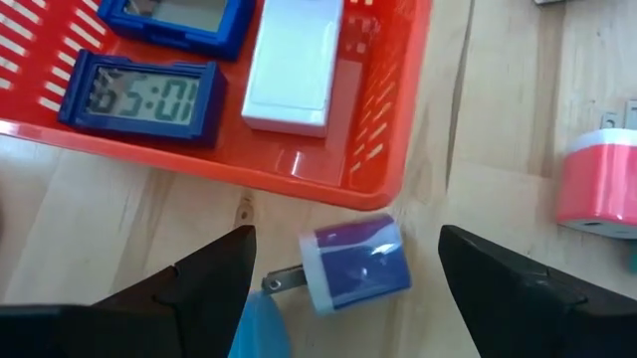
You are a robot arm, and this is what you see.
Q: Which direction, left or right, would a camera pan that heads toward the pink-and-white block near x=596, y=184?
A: Right
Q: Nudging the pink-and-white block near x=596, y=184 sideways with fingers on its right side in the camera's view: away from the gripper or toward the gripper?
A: Toward the gripper
